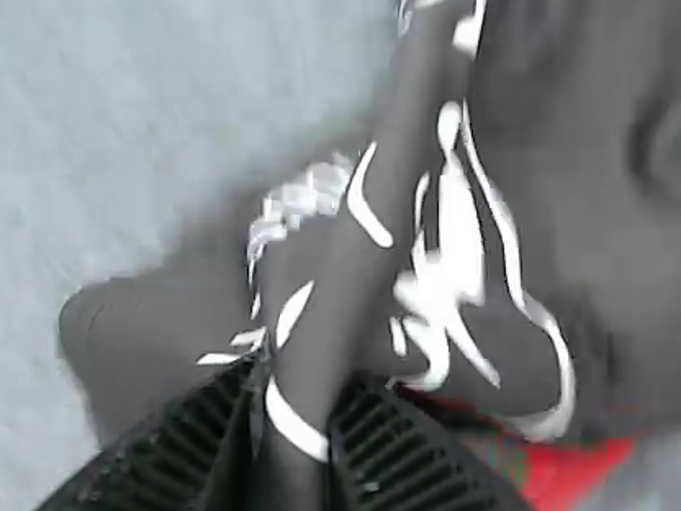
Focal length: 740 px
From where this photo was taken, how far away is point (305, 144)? 26.3 cm
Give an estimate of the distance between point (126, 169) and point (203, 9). 6.4 cm
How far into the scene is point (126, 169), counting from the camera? 26.6 cm
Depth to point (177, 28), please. 26.3 cm
